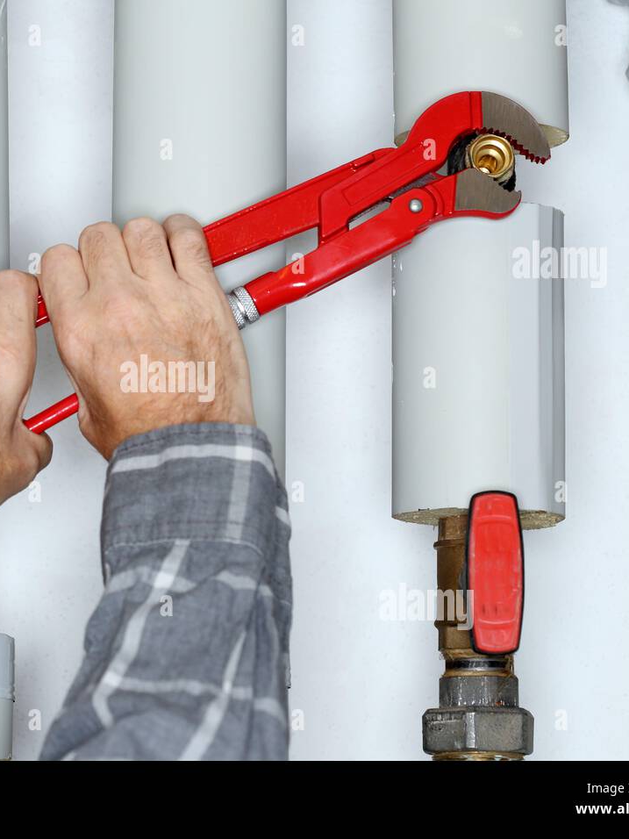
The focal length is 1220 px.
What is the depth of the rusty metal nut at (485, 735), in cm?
74.5
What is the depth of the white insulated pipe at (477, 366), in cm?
75.2
